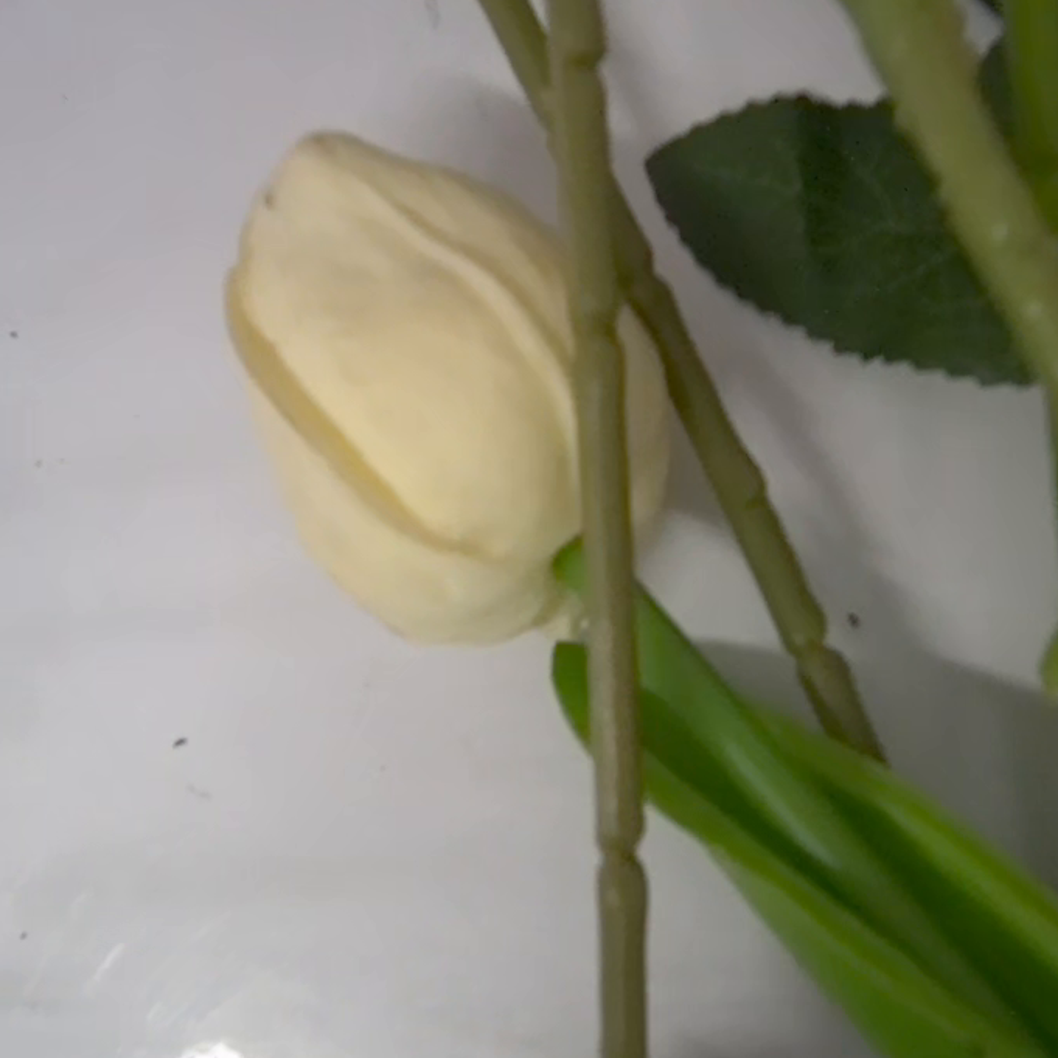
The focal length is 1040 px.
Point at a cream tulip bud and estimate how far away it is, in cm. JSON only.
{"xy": [400, 283], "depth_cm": 8.1}
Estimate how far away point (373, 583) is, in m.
0.09
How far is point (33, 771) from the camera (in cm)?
12.1
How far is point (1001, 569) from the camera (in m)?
0.10
